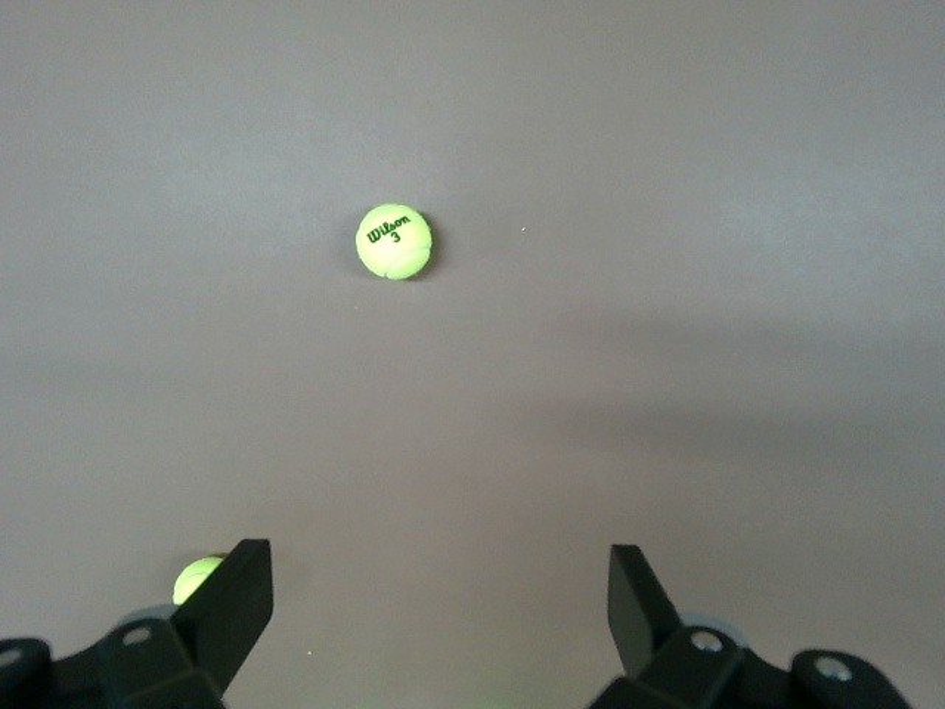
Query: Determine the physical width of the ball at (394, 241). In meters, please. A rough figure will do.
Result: A grasp on the ball at (394, 241) requires a jaw opening of about 0.07 m.
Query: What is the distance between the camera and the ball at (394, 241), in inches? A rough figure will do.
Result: The ball at (394, 241) sits 20 in from the camera.
